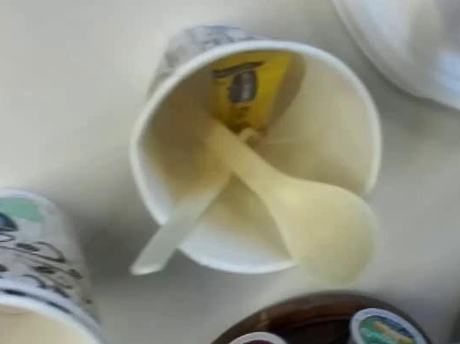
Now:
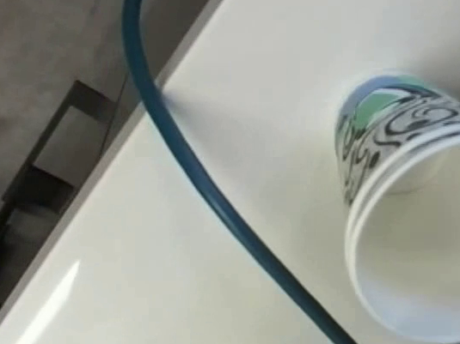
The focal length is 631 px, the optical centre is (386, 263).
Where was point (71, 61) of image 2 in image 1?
out of view
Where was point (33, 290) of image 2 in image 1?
out of view
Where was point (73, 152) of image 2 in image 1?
out of view
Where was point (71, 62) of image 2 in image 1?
out of view
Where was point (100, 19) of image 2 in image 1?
out of view
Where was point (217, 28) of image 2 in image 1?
out of view
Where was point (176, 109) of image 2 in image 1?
out of view
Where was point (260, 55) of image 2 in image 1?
out of view
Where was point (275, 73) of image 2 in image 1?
out of view
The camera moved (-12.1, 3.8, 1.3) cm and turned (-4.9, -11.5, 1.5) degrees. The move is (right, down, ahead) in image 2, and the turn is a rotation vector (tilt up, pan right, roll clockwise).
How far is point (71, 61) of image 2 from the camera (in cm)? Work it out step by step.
Match in image 1: out of view, so can't triangulate
Depth ≈ 109.1 cm
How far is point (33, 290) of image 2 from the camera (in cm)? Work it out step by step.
Match in image 1: out of view, so can't triangulate
Depth ≈ 33.7 cm
